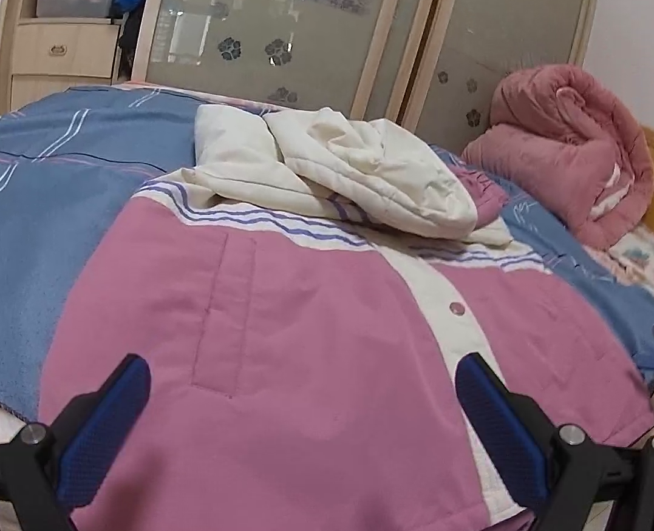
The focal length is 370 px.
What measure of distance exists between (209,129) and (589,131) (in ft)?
3.62

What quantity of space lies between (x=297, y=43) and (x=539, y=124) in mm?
829

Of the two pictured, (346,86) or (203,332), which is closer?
(203,332)

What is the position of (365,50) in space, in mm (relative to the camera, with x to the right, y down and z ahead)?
(144, -745, 1144)

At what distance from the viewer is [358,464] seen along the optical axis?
17.5 cm

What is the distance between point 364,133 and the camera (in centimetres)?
50.0

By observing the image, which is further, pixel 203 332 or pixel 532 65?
pixel 532 65

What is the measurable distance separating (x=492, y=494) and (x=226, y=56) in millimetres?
1267

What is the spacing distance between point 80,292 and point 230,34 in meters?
1.14

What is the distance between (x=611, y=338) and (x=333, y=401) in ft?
1.24

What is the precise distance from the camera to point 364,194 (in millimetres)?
367

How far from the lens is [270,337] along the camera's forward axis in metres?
0.21

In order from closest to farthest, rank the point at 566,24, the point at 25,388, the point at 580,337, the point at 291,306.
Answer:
the point at 25,388 → the point at 291,306 → the point at 580,337 → the point at 566,24

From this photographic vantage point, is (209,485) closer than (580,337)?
Yes

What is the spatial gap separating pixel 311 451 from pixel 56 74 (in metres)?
1.43

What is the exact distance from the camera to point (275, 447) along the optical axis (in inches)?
6.53

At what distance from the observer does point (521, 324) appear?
32.5 centimetres

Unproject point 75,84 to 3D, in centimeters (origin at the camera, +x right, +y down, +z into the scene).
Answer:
(-87.3, -63.3, 97.3)

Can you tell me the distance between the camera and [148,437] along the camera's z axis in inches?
5.70

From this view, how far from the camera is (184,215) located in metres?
0.28

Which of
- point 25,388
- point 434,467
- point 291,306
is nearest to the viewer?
point 25,388

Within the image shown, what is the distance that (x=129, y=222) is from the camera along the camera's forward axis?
0.782 feet

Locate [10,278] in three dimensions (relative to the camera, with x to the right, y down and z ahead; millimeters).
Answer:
(-201, 11, 175)
